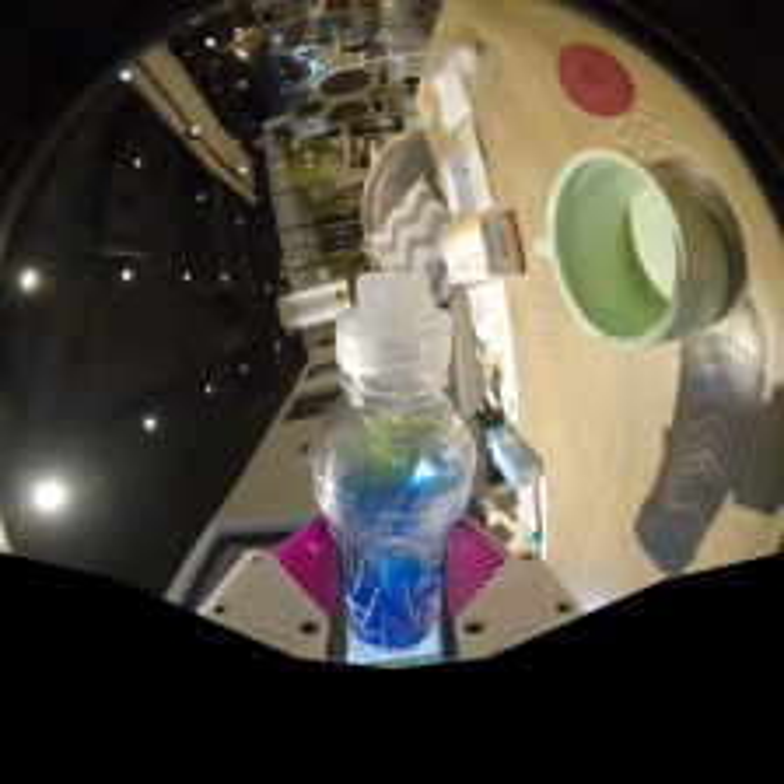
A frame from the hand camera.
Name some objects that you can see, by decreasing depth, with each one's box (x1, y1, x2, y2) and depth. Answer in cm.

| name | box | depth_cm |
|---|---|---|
| chevron patterned pillow | [371, 175, 452, 304] | 113.1 |
| chair | [360, 130, 434, 234] | 95.3 |
| blue and white box | [486, 427, 542, 490] | 43.1 |
| blue and white box | [441, 154, 472, 214] | 38.1 |
| orange and white box | [441, 217, 525, 284] | 32.0 |

